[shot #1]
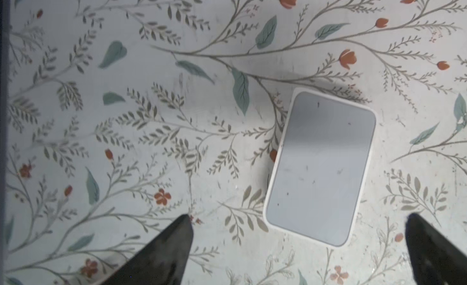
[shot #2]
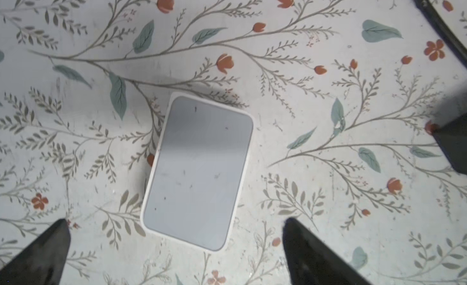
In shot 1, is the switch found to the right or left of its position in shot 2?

right

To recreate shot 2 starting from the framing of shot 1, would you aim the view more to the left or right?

right

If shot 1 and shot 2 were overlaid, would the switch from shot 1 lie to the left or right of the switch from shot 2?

right

